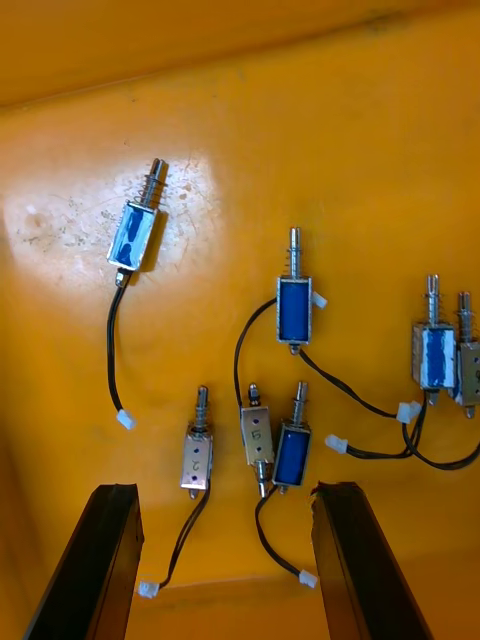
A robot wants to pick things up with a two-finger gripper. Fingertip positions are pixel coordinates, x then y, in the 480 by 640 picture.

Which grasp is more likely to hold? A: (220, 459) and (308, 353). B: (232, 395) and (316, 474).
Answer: B

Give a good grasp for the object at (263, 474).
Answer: [[229, 443], [326, 440]]

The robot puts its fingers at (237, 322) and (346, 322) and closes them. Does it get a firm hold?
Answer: Yes

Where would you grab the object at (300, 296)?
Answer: [[251, 295], [330, 291]]

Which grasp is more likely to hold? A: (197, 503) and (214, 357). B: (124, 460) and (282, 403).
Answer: A

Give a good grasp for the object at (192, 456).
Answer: [[191, 508], [212, 349]]

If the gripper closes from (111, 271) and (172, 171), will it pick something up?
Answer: No

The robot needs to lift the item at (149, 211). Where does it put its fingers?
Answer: [[105, 210], [180, 237]]

